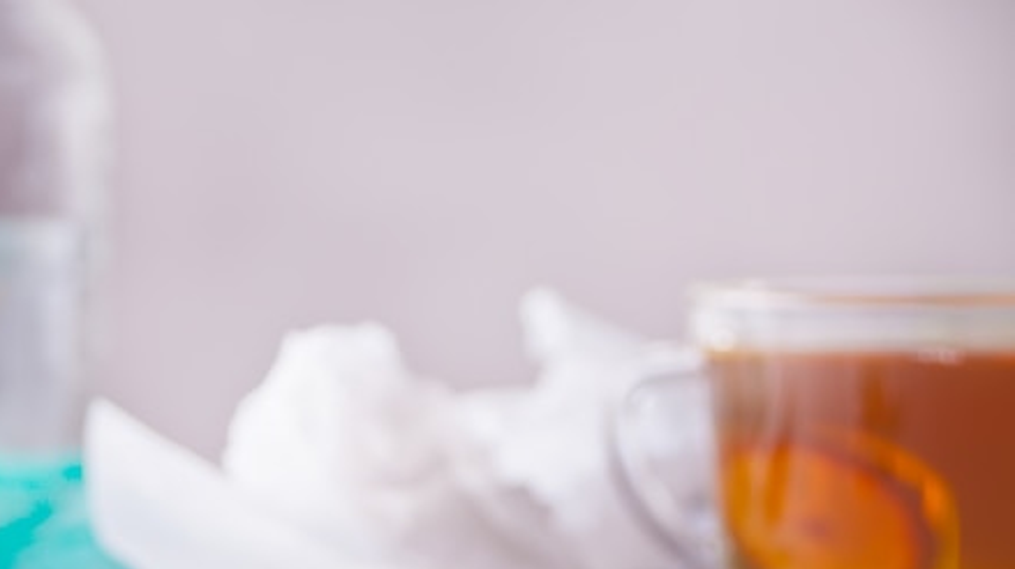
### The lemon slice in tea @ (835, 533) — depth?
Looks like 46.4cm.

